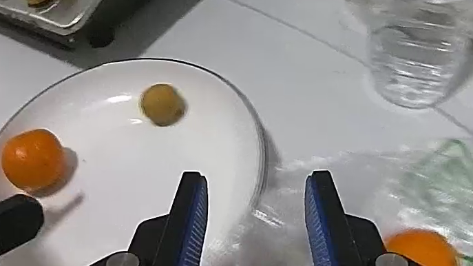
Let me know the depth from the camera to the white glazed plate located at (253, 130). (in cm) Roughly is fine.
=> 23 cm
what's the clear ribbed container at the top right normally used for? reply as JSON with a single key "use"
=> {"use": "holding water or other drinks"}
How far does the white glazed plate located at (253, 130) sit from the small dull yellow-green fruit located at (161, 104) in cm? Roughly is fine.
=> 7 cm
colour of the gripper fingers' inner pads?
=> dark blue
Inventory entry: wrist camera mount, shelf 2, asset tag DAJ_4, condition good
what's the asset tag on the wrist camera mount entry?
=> The asset tag is DAJ_4.
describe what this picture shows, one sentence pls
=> A gripper with two fingers is over a table with a round plate holding an orange fruit and a smaller yellow-green one, with clear plastic, another orange item and a transparent container to the right.
